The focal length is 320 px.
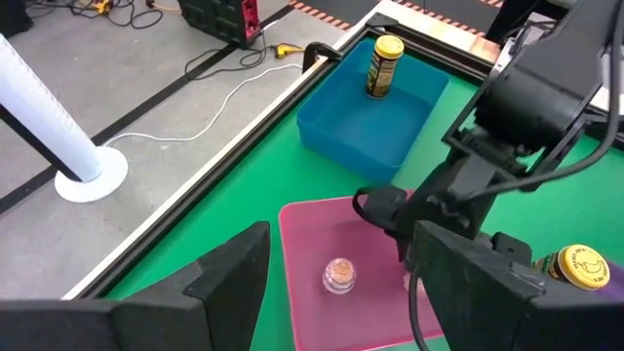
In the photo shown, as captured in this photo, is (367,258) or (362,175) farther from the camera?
(362,175)

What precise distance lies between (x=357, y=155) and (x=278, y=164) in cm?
13.4

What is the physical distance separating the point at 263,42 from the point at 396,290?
1.971 m

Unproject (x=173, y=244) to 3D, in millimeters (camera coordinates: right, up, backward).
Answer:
(-201, -93, -445)

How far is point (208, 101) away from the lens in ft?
5.724

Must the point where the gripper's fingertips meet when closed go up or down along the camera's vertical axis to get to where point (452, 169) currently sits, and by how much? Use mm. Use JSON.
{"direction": "up", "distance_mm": 27}

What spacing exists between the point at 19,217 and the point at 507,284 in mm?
1810

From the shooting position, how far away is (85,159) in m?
1.315

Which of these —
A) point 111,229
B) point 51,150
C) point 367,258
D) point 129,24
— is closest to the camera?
point 367,258

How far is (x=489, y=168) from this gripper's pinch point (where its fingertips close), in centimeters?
18.8

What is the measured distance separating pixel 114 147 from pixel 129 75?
21.13 inches

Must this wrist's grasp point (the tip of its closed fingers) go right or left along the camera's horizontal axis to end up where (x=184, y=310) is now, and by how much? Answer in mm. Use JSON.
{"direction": "left", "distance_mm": 32}

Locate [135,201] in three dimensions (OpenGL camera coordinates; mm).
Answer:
(-800, -101, -1396)

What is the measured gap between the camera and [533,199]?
0.529 m

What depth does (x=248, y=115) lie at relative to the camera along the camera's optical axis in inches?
67.25

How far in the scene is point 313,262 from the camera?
445 mm

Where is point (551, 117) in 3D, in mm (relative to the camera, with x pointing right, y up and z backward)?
(172, 44, -227)

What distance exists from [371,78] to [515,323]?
58.5 centimetres

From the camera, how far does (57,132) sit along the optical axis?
1158 millimetres

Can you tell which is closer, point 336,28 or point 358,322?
point 358,322

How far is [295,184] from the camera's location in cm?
51.1

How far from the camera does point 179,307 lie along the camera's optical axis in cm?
5.2

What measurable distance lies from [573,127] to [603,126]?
511 mm

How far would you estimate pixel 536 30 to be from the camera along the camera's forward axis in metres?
0.702

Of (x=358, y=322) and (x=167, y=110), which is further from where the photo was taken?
(x=167, y=110)

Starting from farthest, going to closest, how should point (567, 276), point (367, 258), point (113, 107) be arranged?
point (113, 107) > point (367, 258) > point (567, 276)

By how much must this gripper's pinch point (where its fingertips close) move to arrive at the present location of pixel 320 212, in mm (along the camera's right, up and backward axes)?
(-2, -28, -338)
